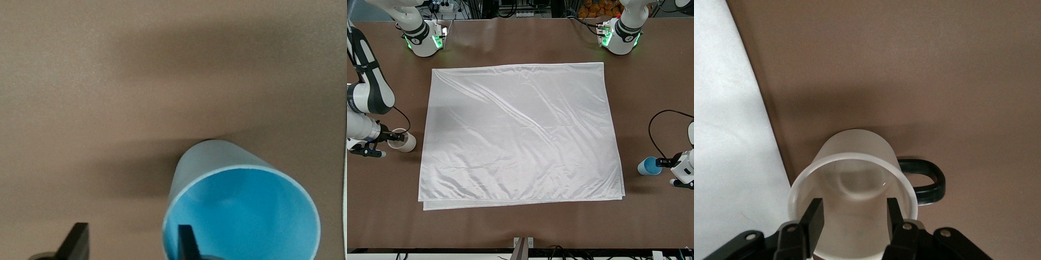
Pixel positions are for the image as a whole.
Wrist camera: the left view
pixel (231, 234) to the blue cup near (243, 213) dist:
0.019m
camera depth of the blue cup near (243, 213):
0.210m
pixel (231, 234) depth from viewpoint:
0.198m
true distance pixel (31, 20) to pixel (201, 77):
0.123m
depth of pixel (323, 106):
0.216m
